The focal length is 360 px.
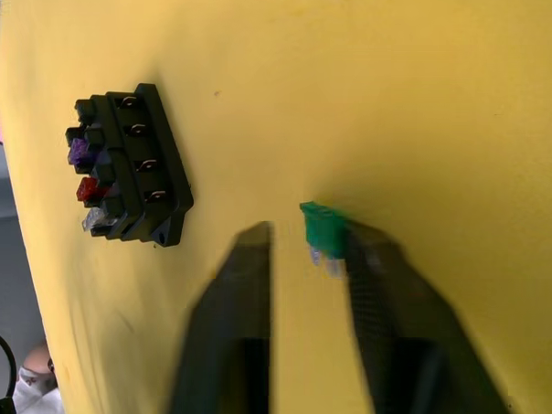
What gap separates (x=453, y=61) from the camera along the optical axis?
0.223ft

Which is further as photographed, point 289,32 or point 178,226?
point 178,226

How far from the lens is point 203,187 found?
0.143m

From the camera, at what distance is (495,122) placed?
0.212ft

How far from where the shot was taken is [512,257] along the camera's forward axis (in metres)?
0.066

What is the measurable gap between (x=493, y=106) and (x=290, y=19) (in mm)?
58

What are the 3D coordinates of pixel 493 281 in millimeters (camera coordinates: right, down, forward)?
(42, 15, 69)

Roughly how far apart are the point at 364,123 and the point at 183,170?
0.092m

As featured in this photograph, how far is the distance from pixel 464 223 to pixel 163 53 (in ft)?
0.445

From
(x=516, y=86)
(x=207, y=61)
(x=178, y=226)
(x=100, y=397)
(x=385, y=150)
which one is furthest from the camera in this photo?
(x=100, y=397)

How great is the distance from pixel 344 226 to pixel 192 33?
0.309 feet

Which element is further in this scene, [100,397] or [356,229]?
[100,397]

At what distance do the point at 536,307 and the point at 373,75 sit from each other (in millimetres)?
57

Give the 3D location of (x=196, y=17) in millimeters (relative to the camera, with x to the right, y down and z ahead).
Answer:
(-29, -69, 129)

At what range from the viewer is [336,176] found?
9.3 centimetres

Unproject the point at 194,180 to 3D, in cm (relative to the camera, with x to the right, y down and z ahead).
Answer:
(-3.4, -1.1, 14.8)

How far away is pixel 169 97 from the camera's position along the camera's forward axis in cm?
15.3

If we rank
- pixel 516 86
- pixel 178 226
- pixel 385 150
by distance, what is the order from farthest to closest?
pixel 178 226 > pixel 385 150 > pixel 516 86

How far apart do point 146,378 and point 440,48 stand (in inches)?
8.95

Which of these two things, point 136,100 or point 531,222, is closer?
point 531,222

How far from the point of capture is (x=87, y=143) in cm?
15.1

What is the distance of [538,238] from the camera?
63 mm

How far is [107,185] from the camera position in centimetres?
15.1
